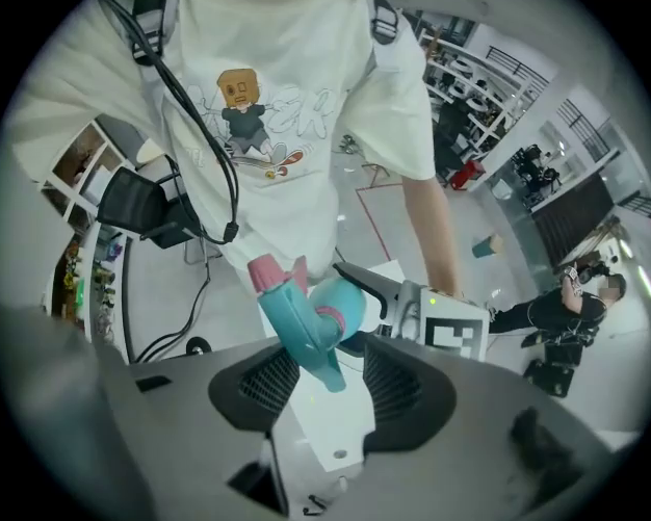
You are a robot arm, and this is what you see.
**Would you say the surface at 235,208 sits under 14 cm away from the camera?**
no

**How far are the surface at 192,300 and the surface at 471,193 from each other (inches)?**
165.4

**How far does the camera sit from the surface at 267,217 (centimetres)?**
27.5

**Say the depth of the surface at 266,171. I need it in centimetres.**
20.7

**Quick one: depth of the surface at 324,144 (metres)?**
0.210

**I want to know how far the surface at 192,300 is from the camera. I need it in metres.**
1.238

